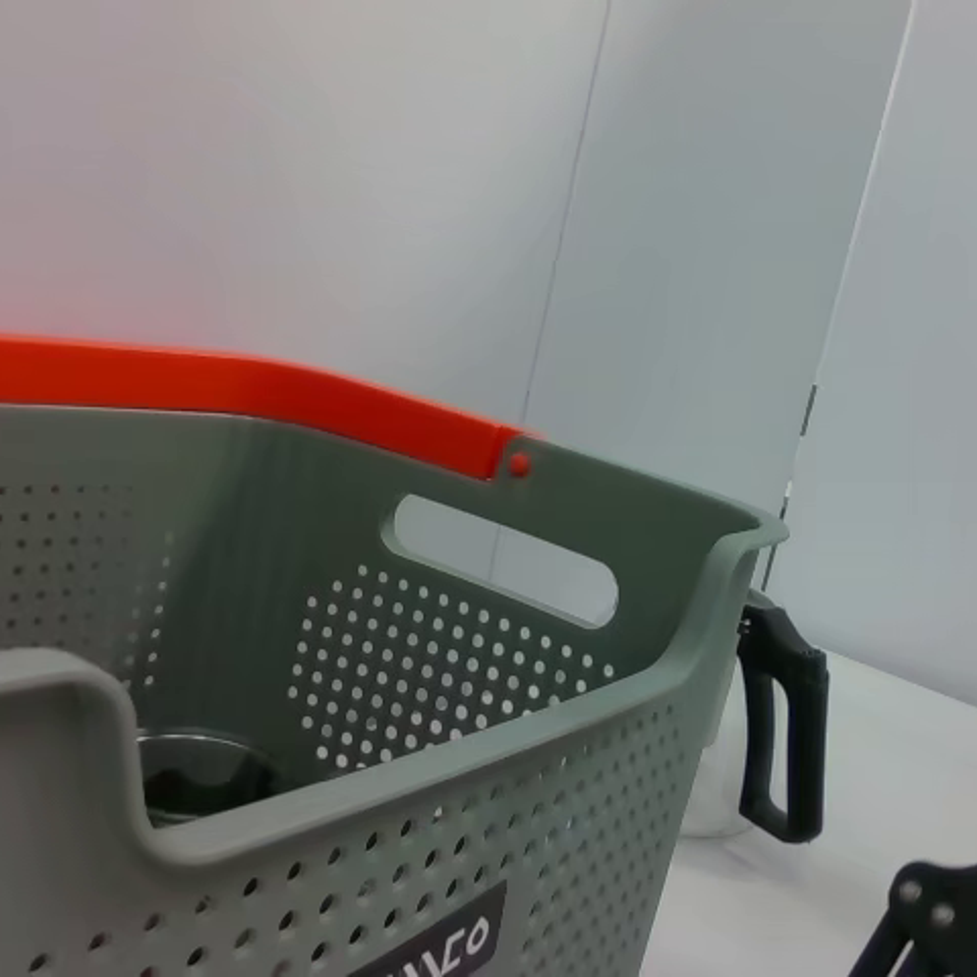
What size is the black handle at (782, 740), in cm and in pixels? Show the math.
Real size ≈ 10.9 cm
Opposite edges: (781, 611), (784, 841)
Size in the image = √((784 − 781)² + (841 − 611)²) = 230 px
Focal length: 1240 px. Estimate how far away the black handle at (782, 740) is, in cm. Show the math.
Distance from the camera = focal length × real size / size in the image = 1240 × 10.9 / 230 = 58.8 cm
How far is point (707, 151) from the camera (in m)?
0.782
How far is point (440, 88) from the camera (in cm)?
57.7
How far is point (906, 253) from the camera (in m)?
0.979
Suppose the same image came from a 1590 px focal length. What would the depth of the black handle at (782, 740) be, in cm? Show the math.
Distance from the camera = focal length × real size / size in the image = 1590 × 10.9 / 230 = 75.4 cm
